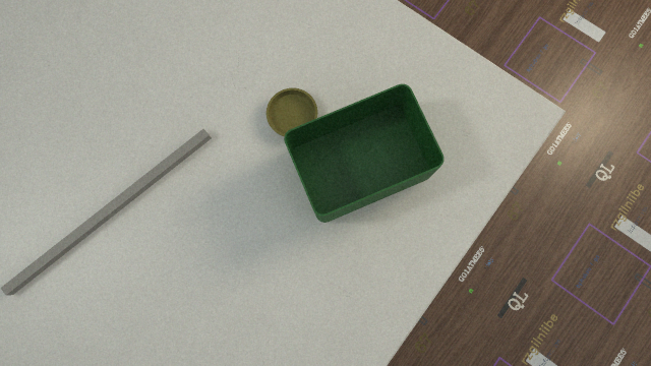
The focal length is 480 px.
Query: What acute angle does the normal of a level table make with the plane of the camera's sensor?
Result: 80°
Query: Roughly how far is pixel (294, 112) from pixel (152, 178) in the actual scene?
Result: 16.8 cm
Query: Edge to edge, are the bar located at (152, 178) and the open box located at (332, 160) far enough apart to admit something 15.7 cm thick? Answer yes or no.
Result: no
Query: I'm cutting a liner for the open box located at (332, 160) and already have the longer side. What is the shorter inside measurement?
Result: 8.7 cm
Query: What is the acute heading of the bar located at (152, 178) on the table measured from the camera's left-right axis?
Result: 40°
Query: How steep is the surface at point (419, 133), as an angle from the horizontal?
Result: 89°
